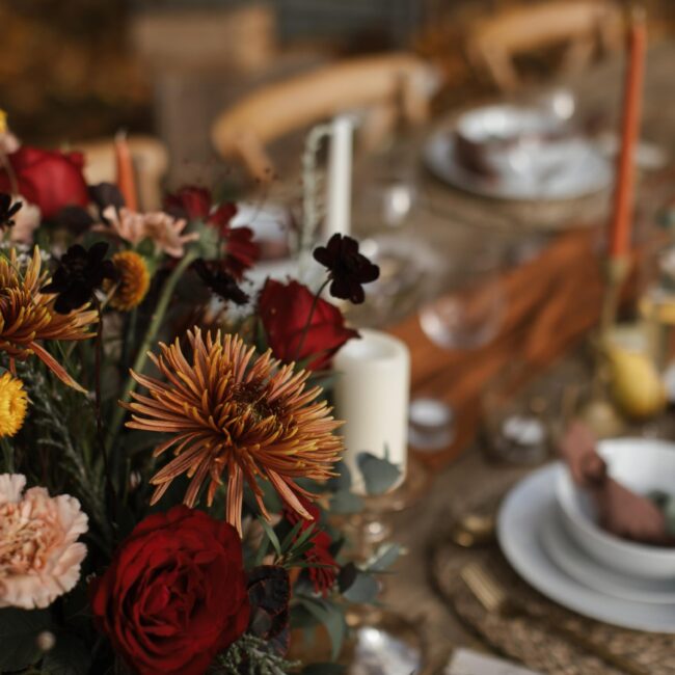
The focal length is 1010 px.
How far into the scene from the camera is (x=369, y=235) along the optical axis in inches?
50.9

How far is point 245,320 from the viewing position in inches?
22.7

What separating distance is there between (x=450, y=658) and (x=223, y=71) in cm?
267

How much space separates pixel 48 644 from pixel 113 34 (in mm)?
4327

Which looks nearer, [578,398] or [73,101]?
[578,398]

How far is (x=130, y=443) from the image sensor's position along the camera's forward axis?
0.53 m

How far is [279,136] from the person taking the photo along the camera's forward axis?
2.22 meters

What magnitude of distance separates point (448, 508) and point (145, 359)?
0.40 metres

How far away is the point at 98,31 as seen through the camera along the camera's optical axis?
4.39m

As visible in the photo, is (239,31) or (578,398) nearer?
(578,398)

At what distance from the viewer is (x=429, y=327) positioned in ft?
3.65

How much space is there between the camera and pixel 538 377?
1.08 meters

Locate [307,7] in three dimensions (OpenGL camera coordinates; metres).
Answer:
(-0.13, 1.40, -4.30)

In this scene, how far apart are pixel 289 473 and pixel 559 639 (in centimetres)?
40

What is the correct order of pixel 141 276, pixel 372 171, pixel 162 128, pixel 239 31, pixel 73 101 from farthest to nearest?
pixel 73 101
pixel 239 31
pixel 162 128
pixel 372 171
pixel 141 276

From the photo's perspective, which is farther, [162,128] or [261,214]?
[162,128]

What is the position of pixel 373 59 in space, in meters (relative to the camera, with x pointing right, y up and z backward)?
(0.07, 0.53, -1.94)

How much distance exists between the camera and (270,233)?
4.00 feet

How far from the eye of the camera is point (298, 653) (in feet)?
2.24

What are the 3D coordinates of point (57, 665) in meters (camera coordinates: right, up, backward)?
(-0.13, -0.15, -0.46)

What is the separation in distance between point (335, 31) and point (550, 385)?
139 inches

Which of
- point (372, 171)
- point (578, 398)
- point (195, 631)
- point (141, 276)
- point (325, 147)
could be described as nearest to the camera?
point (195, 631)

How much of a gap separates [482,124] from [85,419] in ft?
4.03
